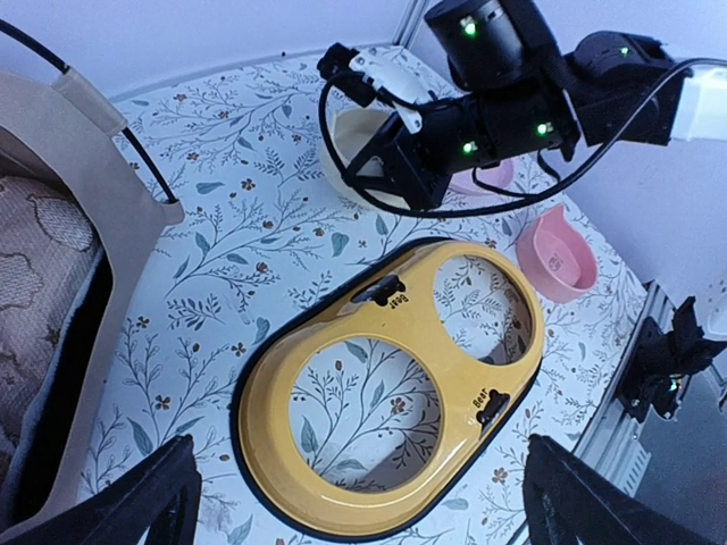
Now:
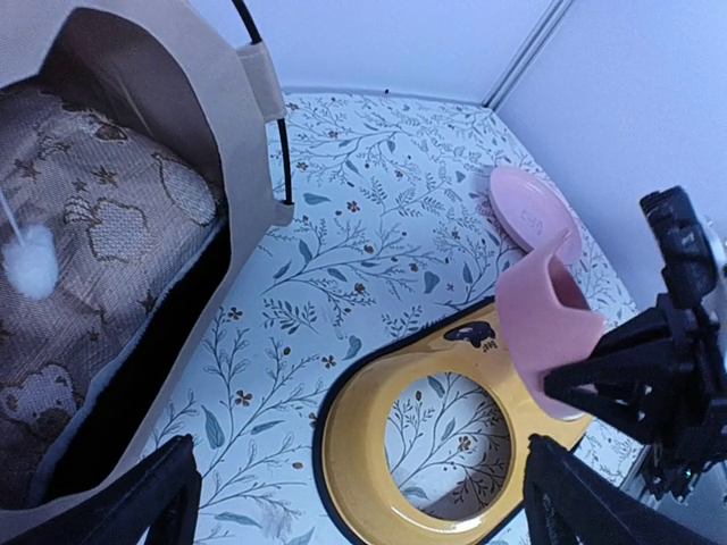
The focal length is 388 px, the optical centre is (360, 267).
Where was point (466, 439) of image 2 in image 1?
[399, 401]
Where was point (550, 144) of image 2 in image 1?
hidden
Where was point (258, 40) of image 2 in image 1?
[66, 69]
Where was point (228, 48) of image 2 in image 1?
[42, 87]
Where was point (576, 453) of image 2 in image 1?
[534, 392]
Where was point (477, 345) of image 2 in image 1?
[384, 303]
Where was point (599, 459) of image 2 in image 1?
[563, 392]
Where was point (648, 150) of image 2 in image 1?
hidden
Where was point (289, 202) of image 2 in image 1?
[173, 200]
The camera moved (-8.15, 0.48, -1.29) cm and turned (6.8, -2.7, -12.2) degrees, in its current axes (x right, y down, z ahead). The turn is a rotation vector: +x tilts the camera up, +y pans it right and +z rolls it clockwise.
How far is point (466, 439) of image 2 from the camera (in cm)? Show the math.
Same point in image 1: (399, 401)
Lens distortion: too large to triangulate
Estimated depth ≈ 33.8 cm
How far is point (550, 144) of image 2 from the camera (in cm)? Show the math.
Same point in image 1: hidden, so can't triangulate
Estimated depth ≈ 74.5 cm
